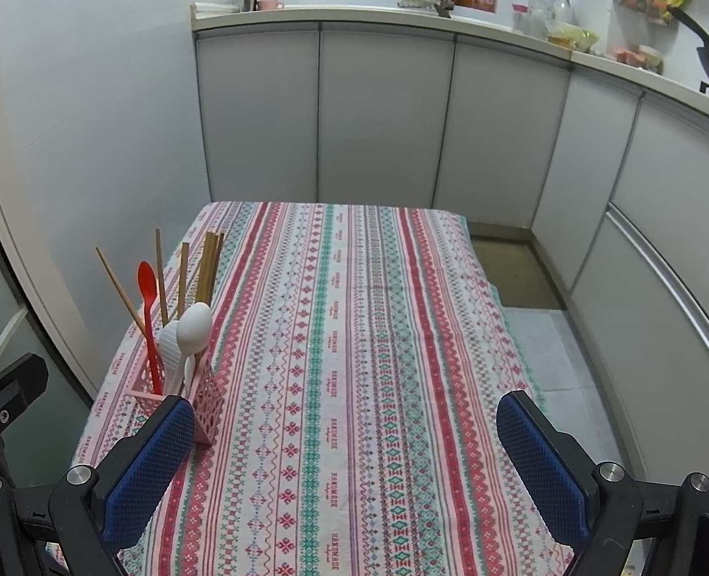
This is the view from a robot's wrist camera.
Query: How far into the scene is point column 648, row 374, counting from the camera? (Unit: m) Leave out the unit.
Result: 0.603
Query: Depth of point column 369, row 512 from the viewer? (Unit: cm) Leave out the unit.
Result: 32.9
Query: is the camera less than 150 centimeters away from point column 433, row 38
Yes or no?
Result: yes
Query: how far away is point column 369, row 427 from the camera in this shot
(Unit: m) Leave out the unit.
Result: 0.408
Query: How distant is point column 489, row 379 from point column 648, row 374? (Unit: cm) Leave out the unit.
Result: 49.1
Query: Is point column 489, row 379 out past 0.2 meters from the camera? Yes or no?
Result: yes
